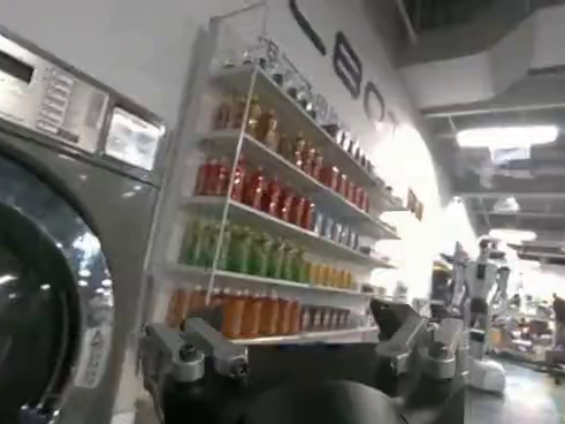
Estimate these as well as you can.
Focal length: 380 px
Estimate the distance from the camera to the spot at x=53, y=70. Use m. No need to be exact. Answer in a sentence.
That's 0.6 m.
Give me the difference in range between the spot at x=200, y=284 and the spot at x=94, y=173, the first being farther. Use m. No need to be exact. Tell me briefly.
Estimated 1.2 m.
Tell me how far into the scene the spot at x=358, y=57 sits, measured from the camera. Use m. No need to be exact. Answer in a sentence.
I'd estimate 3.7 m.
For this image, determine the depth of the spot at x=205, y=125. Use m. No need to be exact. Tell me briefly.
Roughly 1.9 m.
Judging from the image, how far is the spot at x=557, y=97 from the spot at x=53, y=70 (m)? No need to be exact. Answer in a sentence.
That's roughly 5.8 m.
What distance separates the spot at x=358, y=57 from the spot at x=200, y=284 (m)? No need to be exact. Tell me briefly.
About 2.9 m apart.
